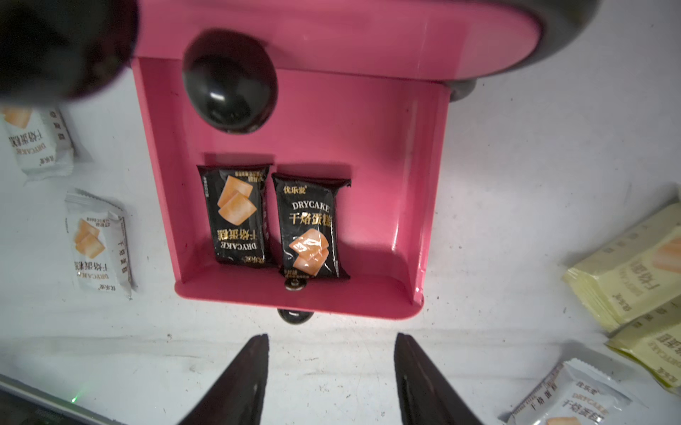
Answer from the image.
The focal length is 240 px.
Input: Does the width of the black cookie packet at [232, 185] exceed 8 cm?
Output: Nope
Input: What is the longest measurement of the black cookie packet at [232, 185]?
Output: 6.9 cm
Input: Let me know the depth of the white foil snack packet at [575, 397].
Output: 19.4 cm
